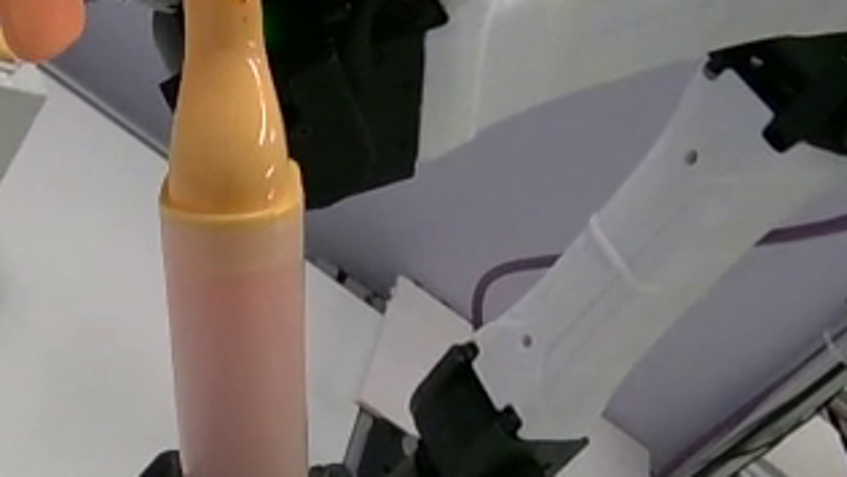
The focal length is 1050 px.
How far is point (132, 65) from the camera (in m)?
0.83
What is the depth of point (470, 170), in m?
0.82
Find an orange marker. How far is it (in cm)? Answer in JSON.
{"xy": [231, 186], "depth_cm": 10.1}
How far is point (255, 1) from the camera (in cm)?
10.1
